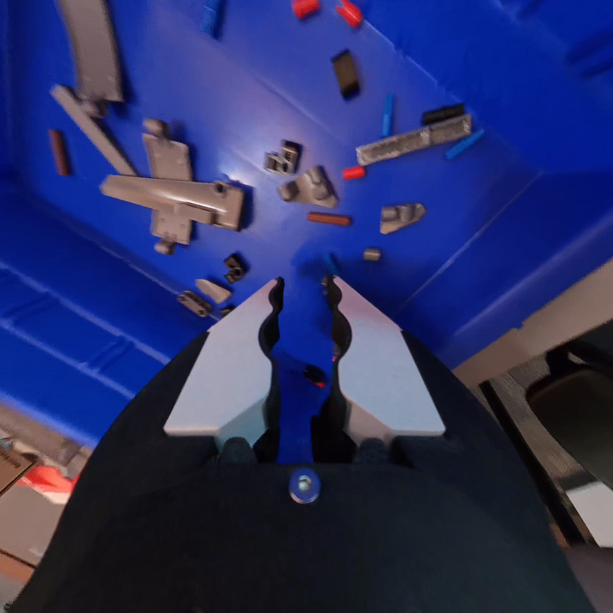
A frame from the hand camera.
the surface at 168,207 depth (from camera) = 151 mm
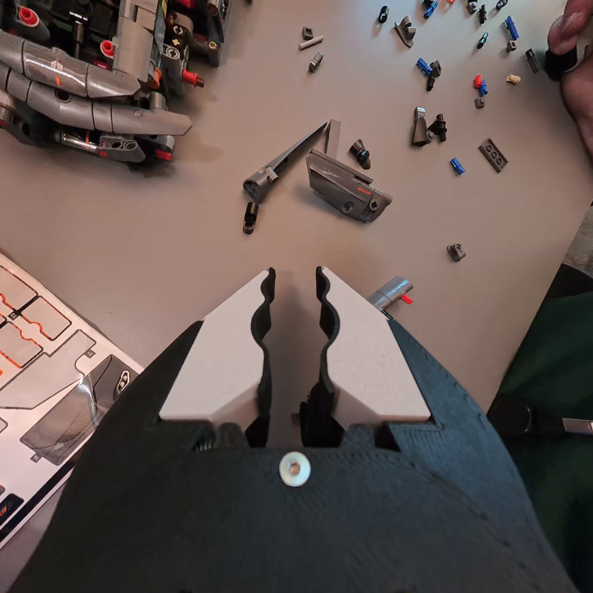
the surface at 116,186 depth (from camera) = 155 mm
